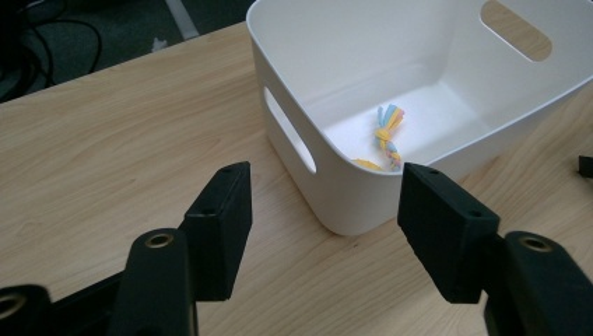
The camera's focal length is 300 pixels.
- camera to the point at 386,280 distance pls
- about 27.8 centimetres
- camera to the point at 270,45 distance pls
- about 26.9 centimetres
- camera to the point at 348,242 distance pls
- about 29.4 centimetres
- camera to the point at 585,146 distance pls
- about 36.3 centimetres
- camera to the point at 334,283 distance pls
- about 27.6 centimetres
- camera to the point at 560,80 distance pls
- about 28.1 centimetres
